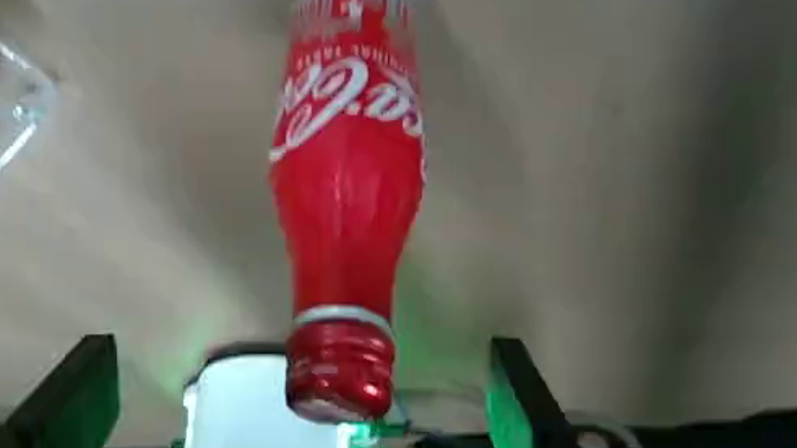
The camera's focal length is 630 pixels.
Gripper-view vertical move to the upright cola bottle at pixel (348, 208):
Up.
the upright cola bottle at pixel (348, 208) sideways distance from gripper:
Right: 1.0 cm.
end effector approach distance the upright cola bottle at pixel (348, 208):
2.9 cm.
